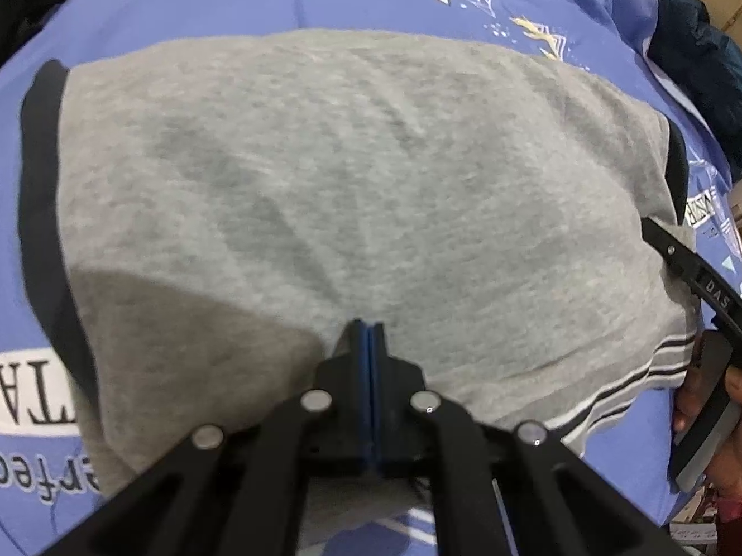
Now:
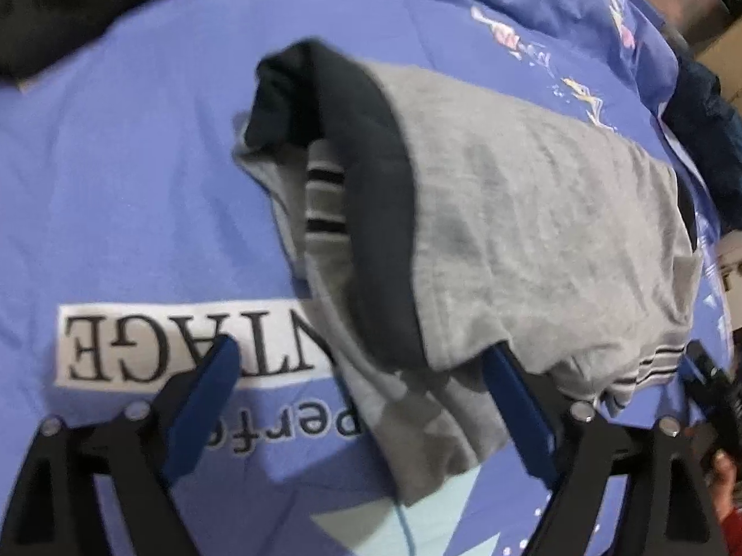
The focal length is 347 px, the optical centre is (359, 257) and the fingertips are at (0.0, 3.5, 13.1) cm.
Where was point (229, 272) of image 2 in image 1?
[21, 322]
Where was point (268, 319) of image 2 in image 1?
[48, 368]
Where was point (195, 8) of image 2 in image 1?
[46, 50]
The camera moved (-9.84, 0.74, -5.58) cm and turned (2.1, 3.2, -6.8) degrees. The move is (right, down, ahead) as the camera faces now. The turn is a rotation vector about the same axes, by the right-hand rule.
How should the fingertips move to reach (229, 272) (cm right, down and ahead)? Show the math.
Match in image 1: (21, 322)
Lens distortion: too large to triangulate
Depth ≈ 13.9 cm
Right of the camera ≈ -5.5 cm
Down from the camera ≈ 0.7 cm
Offset = (right, down, depth) - fingertips = (-5.5, 0.7, 13.9) - (0.0, 3.5, 13.1) = (-5.5, -2.8, 0.8) cm
Between the fingers? no
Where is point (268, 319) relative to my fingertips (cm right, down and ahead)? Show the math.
Match in image 1: (48, 368)
Lens distortion: too large to triangulate
Depth ≈ 13.8 cm
Right of the camera ≈ -3.7 cm
Down from the camera ≈ 2.6 cm
Offset = (right, down, depth) - fingertips = (-3.7, 2.6, 13.8) - (0.0, 3.5, 13.1) = (-3.7, -0.9, 0.7) cm
Between the fingers? maybe
